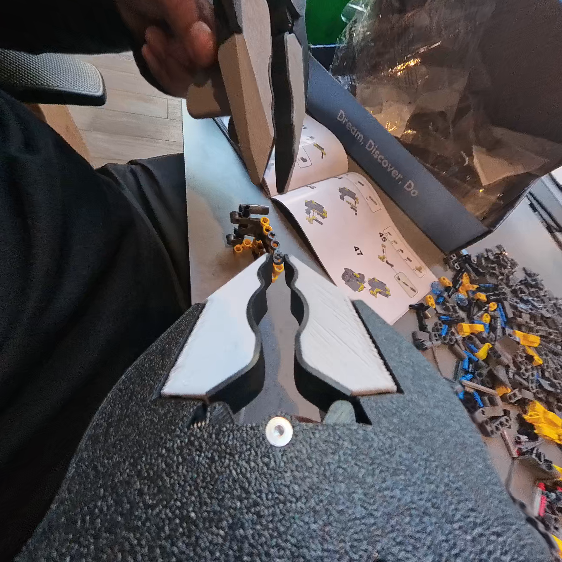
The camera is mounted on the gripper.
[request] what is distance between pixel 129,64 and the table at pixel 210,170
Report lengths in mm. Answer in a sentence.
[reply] That's roughly 1652 millimeters.
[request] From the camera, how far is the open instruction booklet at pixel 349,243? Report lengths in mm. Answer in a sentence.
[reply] The open instruction booklet at pixel 349,243 sits about 259 millimeters away.
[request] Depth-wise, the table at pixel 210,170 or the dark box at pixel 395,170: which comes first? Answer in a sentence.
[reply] It looks like the table is nearer.
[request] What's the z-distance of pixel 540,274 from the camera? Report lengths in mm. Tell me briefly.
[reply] Depth: 345 millimeters.
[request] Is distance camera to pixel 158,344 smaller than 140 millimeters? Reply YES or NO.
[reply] YES.
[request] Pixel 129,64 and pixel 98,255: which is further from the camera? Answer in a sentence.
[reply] It's pixel 129,64.
